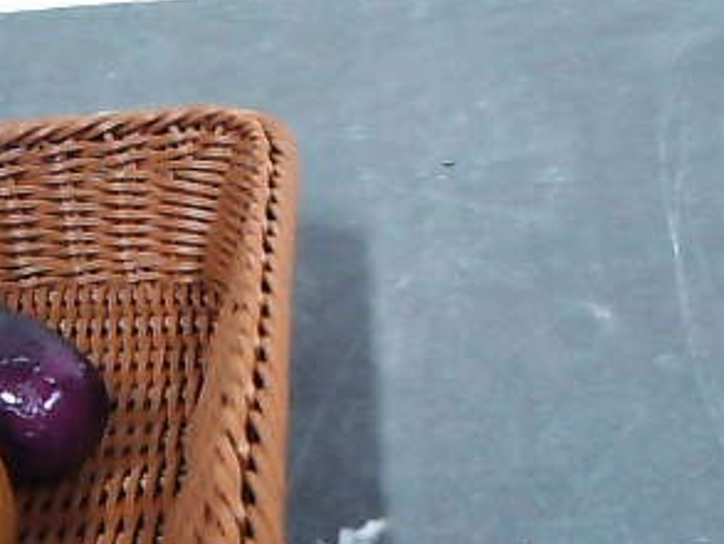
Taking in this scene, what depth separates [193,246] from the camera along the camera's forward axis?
39.9 centimetres

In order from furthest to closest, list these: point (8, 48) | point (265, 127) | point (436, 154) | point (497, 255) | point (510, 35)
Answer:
1. point (8, 48)
2. point (510, 35)
3. point (436, 154)
4. point (497, 255)
5. point (265, 127)

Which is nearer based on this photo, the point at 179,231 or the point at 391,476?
the point at 391,476

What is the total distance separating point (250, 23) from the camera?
0.68 metres

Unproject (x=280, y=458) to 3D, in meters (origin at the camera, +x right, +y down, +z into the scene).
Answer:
(-0.018, 0.040, 0.238)

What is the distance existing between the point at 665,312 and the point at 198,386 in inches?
6.29

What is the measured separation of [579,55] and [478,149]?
12.1cm

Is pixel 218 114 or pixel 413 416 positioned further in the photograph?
pixel 218 114

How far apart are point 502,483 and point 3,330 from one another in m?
0.14

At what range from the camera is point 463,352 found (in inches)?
14.54

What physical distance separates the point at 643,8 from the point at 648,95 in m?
0.12

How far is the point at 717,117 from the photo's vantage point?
513 millimetres

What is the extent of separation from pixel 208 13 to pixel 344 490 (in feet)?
1.49

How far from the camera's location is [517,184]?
0.47 m

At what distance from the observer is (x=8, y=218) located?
0.40 metres

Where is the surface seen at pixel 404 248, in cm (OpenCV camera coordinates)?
(1.6, -0.9, 43.4)

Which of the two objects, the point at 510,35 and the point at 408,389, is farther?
the point at 510,35

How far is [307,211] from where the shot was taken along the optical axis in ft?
1.53

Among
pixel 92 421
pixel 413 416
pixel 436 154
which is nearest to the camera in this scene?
pixel 92 421

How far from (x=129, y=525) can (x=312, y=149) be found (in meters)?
0.26

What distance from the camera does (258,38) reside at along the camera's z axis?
65.4 cm

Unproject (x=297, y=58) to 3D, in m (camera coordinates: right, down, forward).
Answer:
(-0.035, -0.117, 0.624)

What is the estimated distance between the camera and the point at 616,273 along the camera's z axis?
0.41 meters
